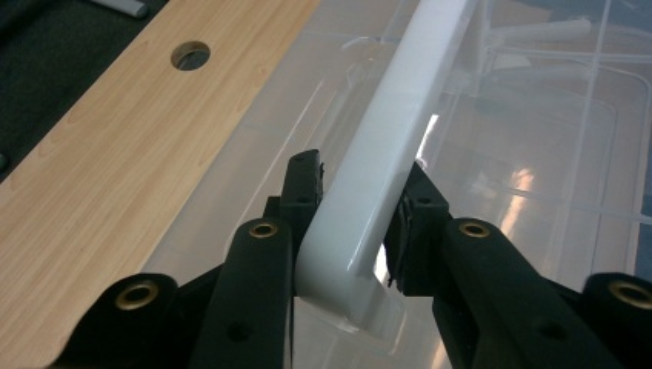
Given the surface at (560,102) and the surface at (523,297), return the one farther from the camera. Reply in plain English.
The surface at (560,102) lies farther out.
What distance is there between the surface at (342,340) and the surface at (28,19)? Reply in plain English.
About 185.2 cm, straight-line.
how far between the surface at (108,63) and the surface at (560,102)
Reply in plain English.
Just about 148.7 cm.
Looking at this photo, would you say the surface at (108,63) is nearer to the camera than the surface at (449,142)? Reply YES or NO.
NO
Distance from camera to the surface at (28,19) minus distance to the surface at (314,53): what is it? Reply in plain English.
It's 97.2 cm deeper.
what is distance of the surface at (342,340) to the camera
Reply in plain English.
Close to 28.0 cm.
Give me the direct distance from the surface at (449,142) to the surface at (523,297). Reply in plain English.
Roughly 31.4 cm.
